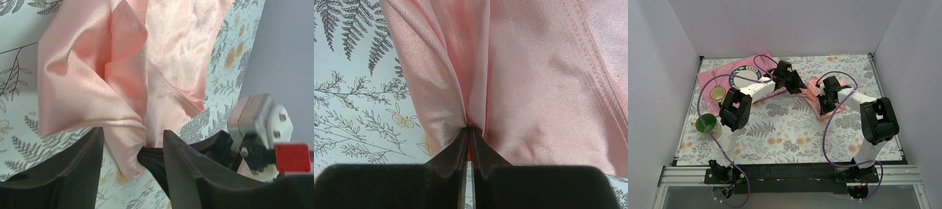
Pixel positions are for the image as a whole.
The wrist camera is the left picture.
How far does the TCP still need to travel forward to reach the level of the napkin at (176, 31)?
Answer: 164 mm
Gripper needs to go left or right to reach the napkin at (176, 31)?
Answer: right
